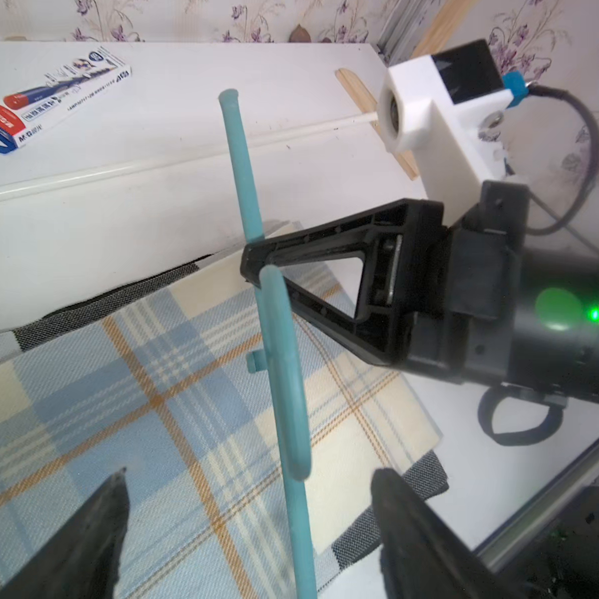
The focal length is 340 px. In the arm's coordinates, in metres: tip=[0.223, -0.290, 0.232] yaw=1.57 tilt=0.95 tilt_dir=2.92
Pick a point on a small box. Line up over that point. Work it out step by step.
Small box: pixel (16, 121)
Spot straight below the gripper: (183, 474)
Gap right in the image ≈ -0.203 m
Gap up in the image ≈ 0.321 m
Image right, in the arm's axes = (cos(yaw), sin(yaw)) = (cos(1.57), sin(1.57)) = (0.001, 1.000)
Image up, in the arm's axes = (-sin(yaw), cos(yaw)) = (-1.000, 0.001)
Move = gap right × image right + gap up × image up = -0.203 × (0.001, 1.000) + 0.321 × (-1.000, 0.001) = (-0.321, -0.203) m
Target = tip + move = (0.223, -0.290) + (-0.321, -0.203) = (-0.098, -0.493) m
Distance to move = √((-0.321)² + (-0.203)²) = 0.380 m
Lined up already (within 0.02 m)? 0.380 ≥ 0.02, so no
